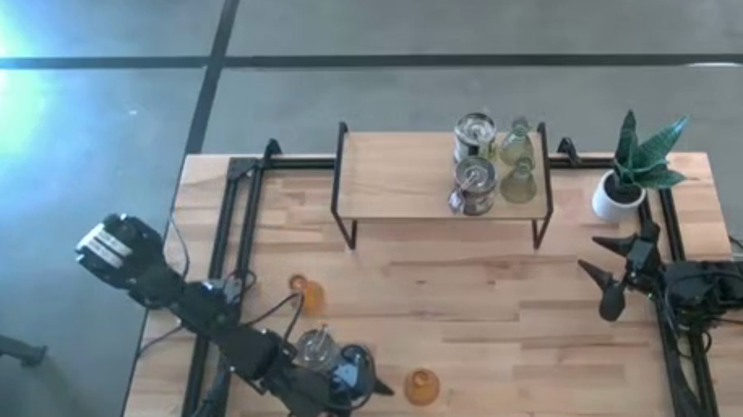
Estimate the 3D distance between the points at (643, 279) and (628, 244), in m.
0.105
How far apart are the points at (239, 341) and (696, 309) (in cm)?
72.3
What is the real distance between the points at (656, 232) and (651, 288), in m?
0.104
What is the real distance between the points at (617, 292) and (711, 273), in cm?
14.9
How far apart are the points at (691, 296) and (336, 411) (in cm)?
56.9
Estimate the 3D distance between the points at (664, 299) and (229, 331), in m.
0.693
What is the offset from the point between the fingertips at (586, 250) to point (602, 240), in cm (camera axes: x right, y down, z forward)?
2.7, -1.8, -0.8
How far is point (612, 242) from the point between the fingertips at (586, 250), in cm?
4.8
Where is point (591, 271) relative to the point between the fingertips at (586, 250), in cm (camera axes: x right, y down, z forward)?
-0.1, 3.7, -3.2
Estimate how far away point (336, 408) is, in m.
0.800
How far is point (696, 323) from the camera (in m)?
0.908
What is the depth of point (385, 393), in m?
0.887
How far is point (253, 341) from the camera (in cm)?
75.6
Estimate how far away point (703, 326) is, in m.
0.910
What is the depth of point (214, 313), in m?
0.724
